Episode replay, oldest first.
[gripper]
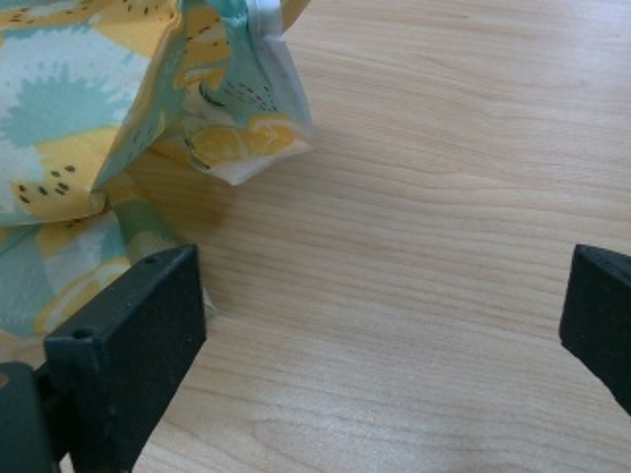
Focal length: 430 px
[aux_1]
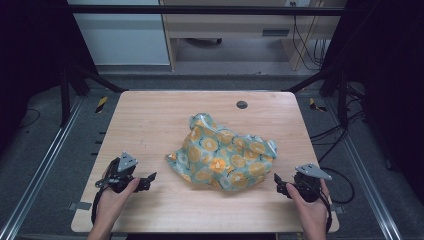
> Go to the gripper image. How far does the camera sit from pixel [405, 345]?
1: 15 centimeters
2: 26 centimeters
1
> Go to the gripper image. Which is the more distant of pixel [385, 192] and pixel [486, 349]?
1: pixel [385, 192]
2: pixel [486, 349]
1
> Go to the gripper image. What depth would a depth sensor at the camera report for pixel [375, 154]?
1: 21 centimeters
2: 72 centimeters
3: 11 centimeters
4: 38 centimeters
1
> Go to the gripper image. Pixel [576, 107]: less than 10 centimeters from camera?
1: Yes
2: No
2
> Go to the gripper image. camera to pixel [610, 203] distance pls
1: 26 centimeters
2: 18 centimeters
2
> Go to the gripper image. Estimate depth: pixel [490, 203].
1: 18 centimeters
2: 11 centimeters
1
